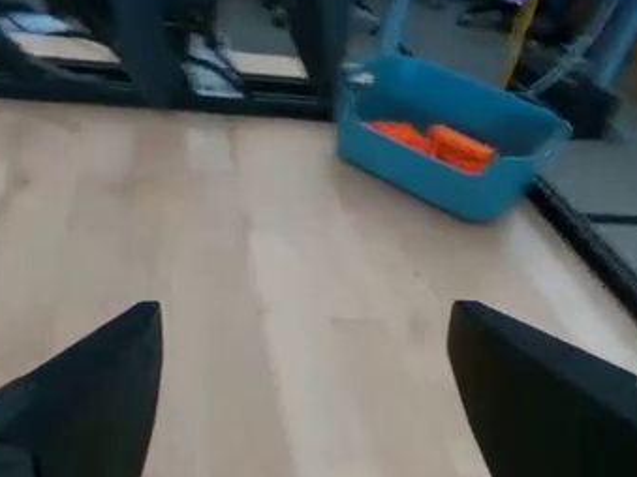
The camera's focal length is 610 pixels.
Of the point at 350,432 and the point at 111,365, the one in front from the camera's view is the point at 111,365.
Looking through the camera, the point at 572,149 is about 291.1 cm away.
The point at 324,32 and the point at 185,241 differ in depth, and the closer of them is the point at 324,32.
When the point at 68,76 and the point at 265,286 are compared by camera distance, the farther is the point at 68,76.
